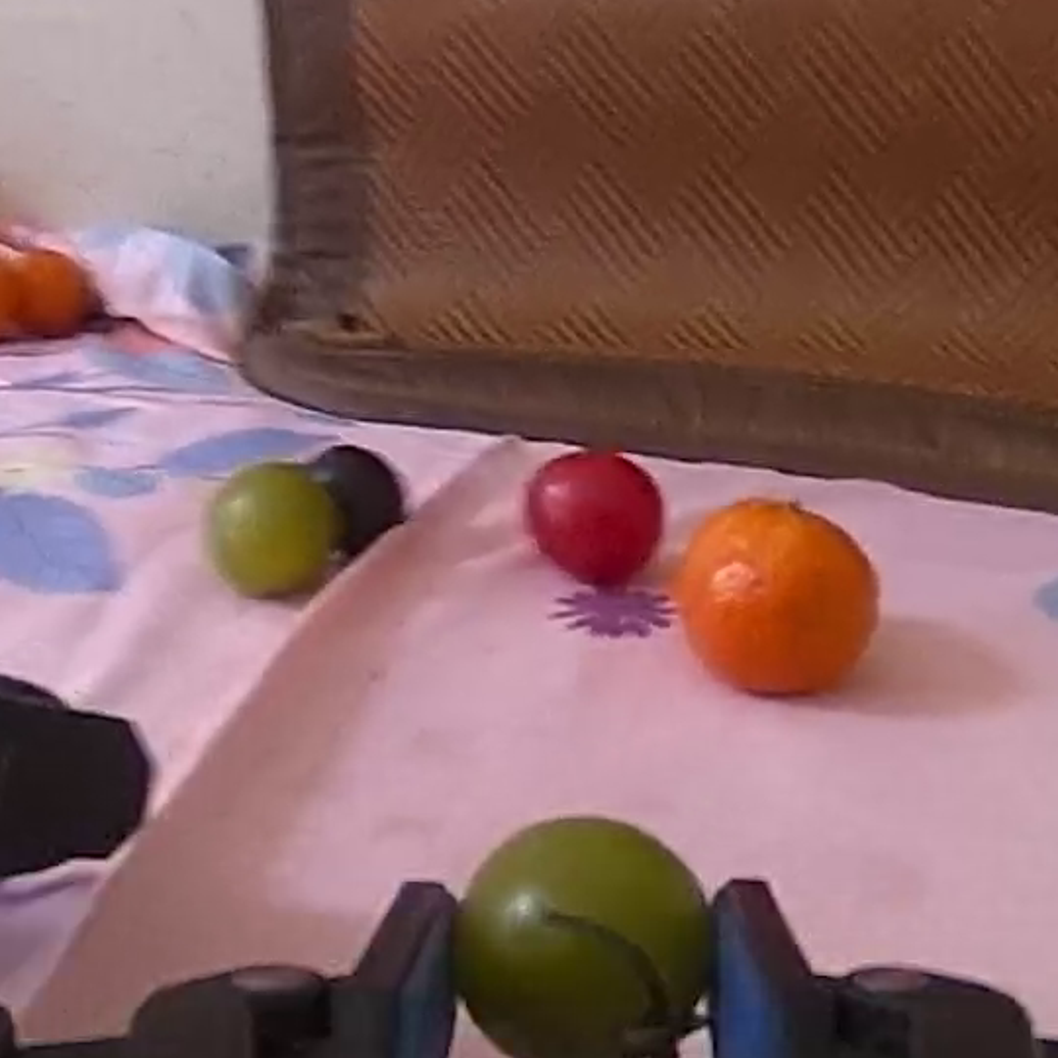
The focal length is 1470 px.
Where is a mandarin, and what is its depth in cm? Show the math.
Pixel: (774, 596)
Endpoints: (680, 553), (869, 648)
Size in pixels = sqrt((869 - 680)^2 + (648 - 553)^2) = 212 px
Actual size ≈ 3.9 cm
Depth = focal length * actual size / size in pixels = 1470 * 3.9 / 212 = 27.0 cm
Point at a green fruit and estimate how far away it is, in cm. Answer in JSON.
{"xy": [271, 528], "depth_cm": 28.8}
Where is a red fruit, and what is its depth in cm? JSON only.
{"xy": [596, 512], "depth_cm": 30.3}
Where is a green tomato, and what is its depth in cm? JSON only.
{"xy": [584, 943], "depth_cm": 12.4}
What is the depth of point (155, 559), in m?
0.306
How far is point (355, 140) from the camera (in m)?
0.479
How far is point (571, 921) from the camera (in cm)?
12.4
